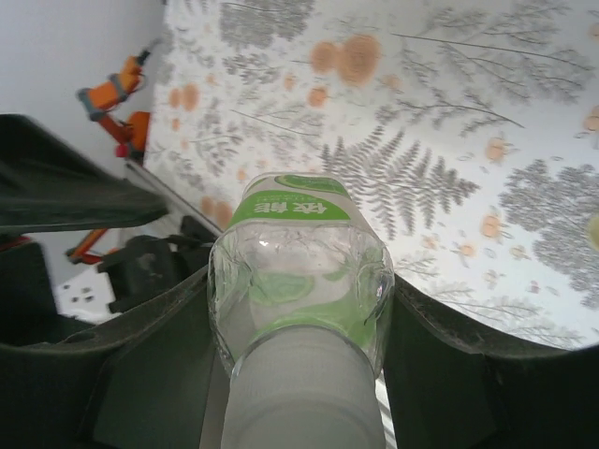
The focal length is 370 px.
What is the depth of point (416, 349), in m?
0.092
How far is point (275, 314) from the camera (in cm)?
10.8
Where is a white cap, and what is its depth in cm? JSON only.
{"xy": [302, 388], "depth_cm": 8.3}
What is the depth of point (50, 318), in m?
0.164
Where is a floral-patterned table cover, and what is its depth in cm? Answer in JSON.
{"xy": [452, 111], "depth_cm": 29.6}
